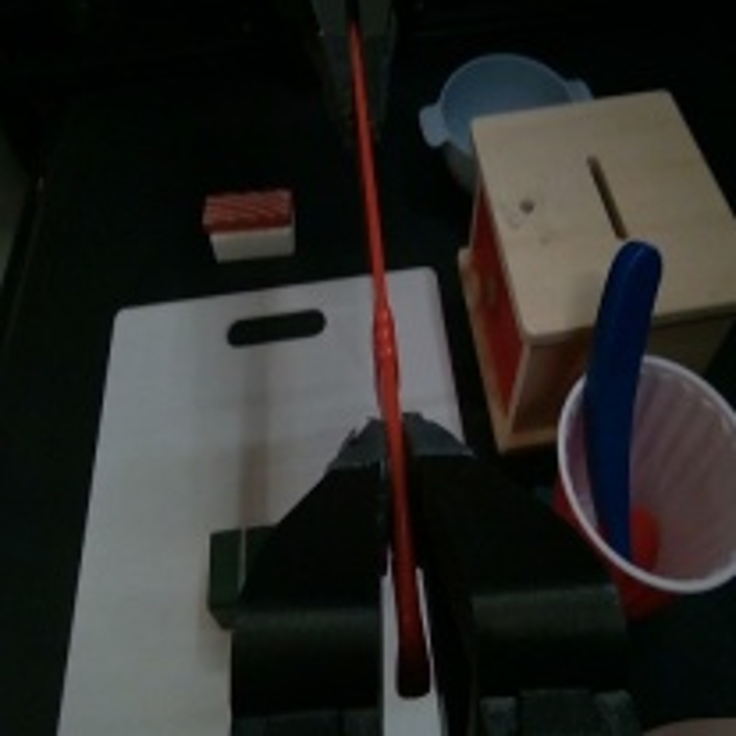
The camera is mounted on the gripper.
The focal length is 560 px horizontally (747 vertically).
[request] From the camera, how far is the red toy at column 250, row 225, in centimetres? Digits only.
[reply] 45.3
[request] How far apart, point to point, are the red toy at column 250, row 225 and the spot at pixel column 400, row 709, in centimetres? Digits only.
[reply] 29.3
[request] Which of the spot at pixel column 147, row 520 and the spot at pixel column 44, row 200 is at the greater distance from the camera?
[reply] spot at pixel column 44, row 200
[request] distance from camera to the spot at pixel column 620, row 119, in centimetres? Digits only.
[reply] 36.7
